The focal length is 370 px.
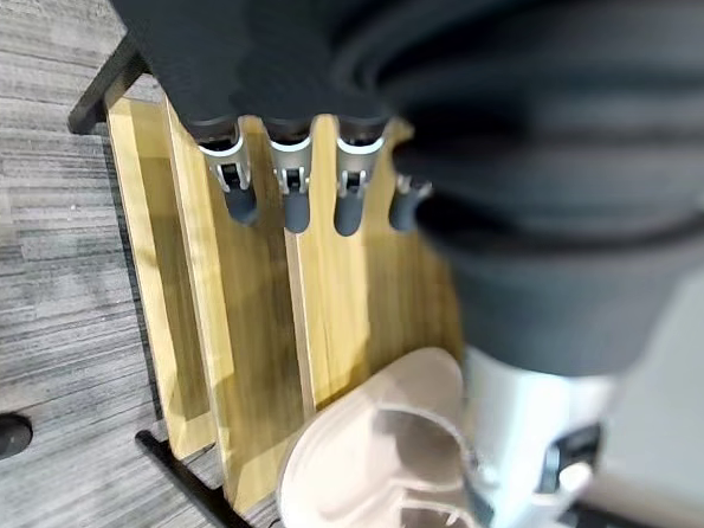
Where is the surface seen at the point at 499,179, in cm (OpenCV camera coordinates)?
(2.1, -1.2, 5.3)

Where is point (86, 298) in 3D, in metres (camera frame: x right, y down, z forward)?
(-0.390, 0.052, 0.541)

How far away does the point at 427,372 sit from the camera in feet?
1.131

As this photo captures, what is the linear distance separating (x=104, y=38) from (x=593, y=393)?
72.6cm

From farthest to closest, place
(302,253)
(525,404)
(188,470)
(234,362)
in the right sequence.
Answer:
(188,470) → (234,362) → (302,253) → (525,404)

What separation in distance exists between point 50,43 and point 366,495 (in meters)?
0.684

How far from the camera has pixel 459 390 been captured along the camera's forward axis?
1.130 feet

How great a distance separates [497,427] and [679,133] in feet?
0.219

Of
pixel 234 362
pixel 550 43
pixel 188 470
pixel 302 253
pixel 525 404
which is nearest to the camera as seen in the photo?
pixel 550 43

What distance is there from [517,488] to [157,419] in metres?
0.669

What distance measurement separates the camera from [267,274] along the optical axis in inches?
16.99

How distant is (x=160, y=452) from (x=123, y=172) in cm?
40.5

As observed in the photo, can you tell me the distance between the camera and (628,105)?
44 millimetres

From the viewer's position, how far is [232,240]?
403 millimetres

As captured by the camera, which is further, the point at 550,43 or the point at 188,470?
the point at 188,470

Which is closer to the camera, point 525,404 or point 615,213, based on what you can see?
point 615,213

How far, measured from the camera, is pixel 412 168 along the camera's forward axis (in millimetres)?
68

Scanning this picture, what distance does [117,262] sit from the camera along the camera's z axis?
0.570m

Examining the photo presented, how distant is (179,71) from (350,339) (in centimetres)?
26.4

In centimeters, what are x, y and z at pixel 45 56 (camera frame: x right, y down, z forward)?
(-41.3, -28.0, 50.9)

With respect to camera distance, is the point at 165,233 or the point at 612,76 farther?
the point at 165,233

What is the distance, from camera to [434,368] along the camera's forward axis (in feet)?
1.159

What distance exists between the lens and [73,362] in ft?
1.733
